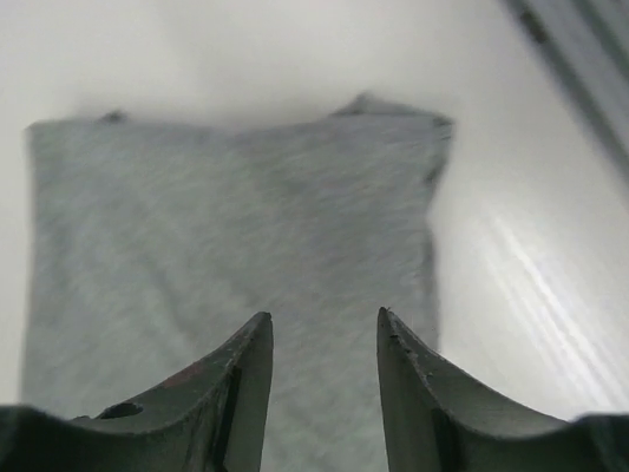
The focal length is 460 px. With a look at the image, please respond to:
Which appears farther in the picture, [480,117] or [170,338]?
[170,338]

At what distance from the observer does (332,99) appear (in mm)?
259

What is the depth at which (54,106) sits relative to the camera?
301 mm

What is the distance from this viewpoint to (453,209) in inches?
9.63

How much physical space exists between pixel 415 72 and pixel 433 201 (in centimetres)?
6.9

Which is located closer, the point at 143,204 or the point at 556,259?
the point at 556,259

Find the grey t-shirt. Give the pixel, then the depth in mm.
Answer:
(231, 267), 275 mm

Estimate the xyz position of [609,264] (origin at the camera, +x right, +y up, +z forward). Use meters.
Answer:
(0.151, -0.015, 0.227)

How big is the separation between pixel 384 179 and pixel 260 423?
0.16 metres

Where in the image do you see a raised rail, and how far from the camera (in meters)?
(620, 102), 0.221 meters

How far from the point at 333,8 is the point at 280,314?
0.17m

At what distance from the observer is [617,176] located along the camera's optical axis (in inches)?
8.85

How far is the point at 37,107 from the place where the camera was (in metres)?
0.30

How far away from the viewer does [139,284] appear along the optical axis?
0.29 meters

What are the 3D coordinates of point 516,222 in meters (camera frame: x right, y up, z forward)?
(0.106, 0.007, 0.237)

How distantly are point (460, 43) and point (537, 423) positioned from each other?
0.736ft

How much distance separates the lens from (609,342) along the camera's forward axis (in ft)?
0.75

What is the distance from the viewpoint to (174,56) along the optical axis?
281 mm

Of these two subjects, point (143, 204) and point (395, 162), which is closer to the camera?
point (395, 162)
